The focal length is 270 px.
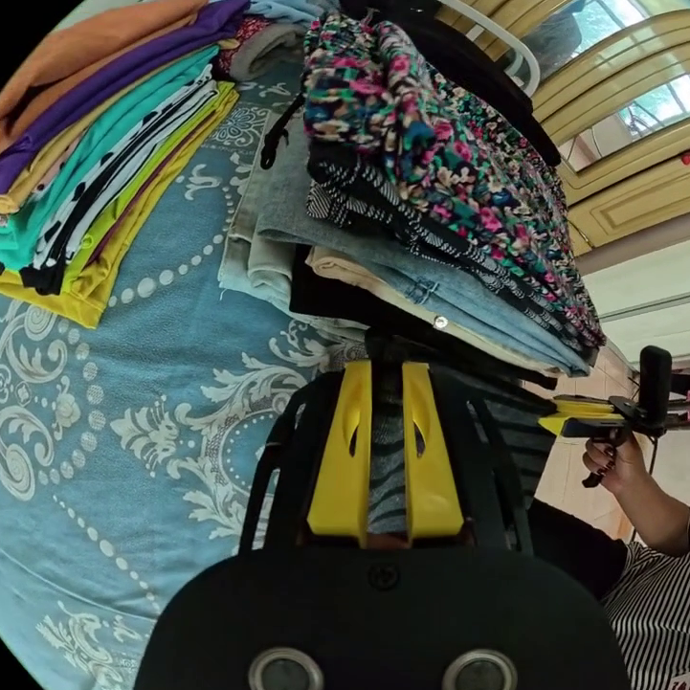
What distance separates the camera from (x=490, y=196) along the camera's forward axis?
16.1 centimetres

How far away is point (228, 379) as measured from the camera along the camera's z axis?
11.26 inches

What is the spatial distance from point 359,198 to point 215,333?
0.220 m

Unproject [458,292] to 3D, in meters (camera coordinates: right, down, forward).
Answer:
(0.098, -0.048, 0.221)

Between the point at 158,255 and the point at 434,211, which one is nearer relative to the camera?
the point at 434,211

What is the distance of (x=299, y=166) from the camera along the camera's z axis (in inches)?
7.03

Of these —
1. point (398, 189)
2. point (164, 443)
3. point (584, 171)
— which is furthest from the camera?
point (584, 171)

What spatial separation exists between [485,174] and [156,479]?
415mm

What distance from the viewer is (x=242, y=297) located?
1.002 ft

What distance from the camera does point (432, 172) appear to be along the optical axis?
148 mm

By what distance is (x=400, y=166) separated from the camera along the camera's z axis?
0.133 meters

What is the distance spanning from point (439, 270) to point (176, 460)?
12.74 inches

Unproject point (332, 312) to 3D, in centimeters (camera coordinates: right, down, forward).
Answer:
(-1.3, -3.3, 27.5)

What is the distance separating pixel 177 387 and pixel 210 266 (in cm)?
14.3

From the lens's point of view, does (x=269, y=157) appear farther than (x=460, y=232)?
Yes

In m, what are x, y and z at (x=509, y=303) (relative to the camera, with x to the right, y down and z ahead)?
(0.150, -0.042, 0.218)

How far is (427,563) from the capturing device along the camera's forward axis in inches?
1.69

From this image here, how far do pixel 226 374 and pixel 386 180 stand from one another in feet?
0.810

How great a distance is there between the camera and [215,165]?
1.066 ft

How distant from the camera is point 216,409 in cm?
27.7

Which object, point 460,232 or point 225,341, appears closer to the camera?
point 460,232

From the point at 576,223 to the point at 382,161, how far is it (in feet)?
5.431

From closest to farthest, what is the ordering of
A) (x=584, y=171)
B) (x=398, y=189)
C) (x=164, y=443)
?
(x=398, y=189) → (x=164, y=443) → (x=584, y=171)
